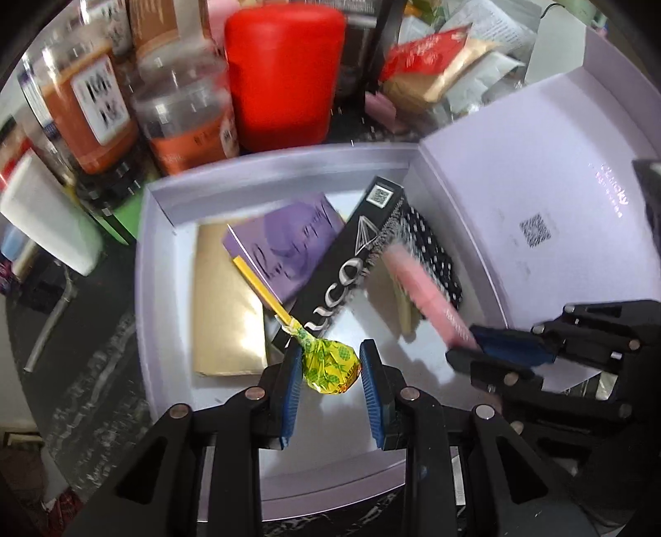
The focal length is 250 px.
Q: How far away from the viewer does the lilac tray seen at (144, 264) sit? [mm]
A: 128 millimeters
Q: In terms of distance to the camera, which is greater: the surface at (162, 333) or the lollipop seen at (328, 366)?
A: the surface at (162, 333)
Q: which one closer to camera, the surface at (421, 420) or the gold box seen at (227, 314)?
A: the surface at (421, 420)
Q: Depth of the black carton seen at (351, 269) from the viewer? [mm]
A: 141 millimeters
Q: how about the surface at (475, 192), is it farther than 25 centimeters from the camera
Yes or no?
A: no
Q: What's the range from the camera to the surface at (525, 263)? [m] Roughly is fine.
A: 0.13 meters
